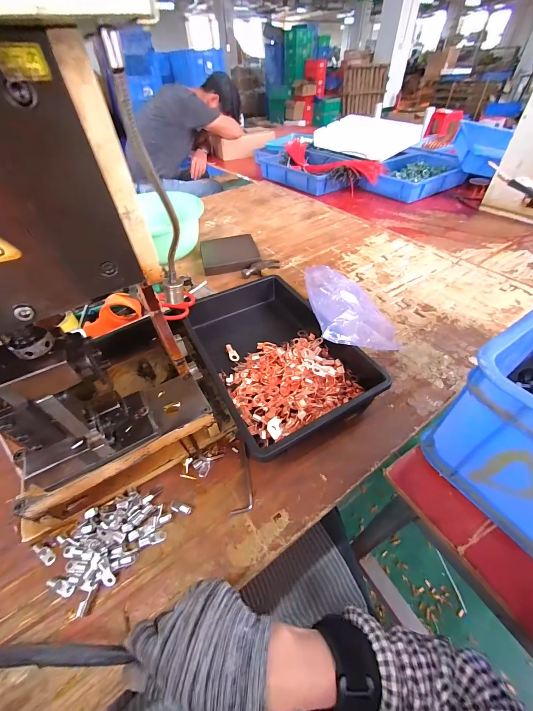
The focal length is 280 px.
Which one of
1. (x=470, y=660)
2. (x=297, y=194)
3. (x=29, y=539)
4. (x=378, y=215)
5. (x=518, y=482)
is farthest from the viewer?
(x=297, y=194)

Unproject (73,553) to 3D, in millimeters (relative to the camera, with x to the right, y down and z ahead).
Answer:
(-240, 246, 347)

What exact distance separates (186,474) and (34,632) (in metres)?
0.22

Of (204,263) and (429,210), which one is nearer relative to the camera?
(204,263)

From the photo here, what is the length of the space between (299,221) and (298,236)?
117 millimetres

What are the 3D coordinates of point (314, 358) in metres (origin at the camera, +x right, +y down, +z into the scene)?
(0.088, 0.005, 0.511)

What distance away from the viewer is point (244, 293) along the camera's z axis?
2.079ft

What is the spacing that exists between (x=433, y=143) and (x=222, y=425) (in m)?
2.11

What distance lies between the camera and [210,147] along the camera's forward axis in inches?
71.59

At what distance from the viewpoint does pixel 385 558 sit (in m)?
0.90

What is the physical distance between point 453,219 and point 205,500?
1.18m

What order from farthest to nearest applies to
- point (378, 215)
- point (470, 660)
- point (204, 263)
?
point (378, 215) > point (204, 263) > point (470, 660)

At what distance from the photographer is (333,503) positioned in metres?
0.37

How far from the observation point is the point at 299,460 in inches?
16.36

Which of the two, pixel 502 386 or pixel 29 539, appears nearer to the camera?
pixel 502 386

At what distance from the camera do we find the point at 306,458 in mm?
417

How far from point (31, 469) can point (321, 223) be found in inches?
38.79

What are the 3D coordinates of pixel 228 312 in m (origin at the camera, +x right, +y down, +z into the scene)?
(-0.086, -0.099, 0.636)

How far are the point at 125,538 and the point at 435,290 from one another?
0.78 m

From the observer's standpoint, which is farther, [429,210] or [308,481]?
[429,210]

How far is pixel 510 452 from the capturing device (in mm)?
304

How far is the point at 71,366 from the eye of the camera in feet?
0.81

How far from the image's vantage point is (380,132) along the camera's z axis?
1.40 m
